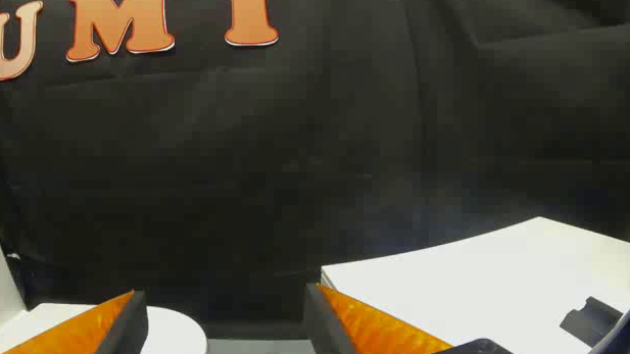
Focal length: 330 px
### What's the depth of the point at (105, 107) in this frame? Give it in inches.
38.7 in.

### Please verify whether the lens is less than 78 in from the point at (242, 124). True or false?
True.

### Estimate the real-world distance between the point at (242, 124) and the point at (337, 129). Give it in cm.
33.5 cm.

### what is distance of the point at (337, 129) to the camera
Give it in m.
1.160 m.

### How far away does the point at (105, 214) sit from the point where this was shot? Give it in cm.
108.3 cm.

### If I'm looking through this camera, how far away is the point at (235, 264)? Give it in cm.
122.2 cm.

